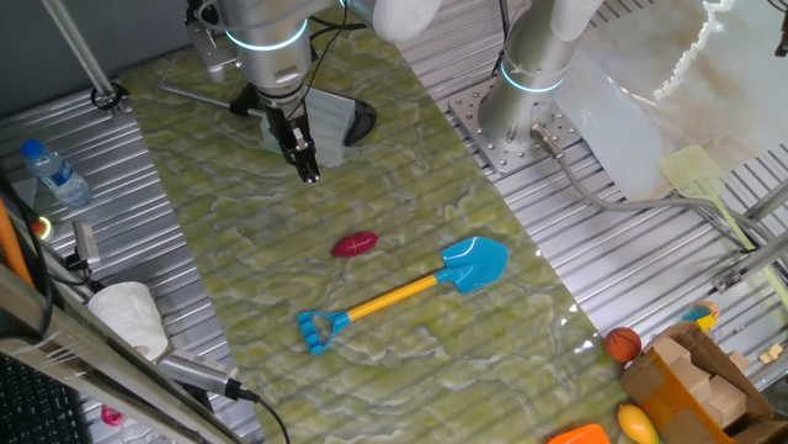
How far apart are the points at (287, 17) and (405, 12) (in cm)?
14.0
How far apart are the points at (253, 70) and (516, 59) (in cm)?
52.9
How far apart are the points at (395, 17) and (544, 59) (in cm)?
47.7
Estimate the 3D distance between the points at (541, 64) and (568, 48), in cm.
5.2
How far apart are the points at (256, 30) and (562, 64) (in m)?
0.602
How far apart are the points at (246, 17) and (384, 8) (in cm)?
15.7
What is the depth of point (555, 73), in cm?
104.6
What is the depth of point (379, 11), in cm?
61.4
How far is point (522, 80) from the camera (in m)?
1.067
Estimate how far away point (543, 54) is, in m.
0.999
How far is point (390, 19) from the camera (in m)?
0.617
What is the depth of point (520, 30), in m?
1.002
